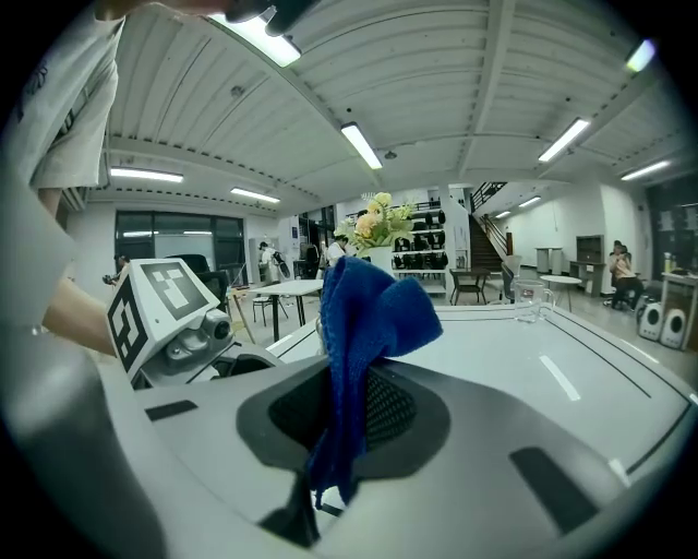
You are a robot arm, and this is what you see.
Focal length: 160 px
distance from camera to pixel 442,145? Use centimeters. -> About 214.0 centimeters
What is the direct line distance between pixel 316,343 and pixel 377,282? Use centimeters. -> About 30.8 centimeters
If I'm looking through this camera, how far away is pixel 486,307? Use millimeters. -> About 433 millimeters
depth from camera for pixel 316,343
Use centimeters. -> About 35.1 centimeters
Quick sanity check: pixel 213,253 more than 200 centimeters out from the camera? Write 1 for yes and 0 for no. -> 1
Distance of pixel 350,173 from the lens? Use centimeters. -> About 318.2 centimeters
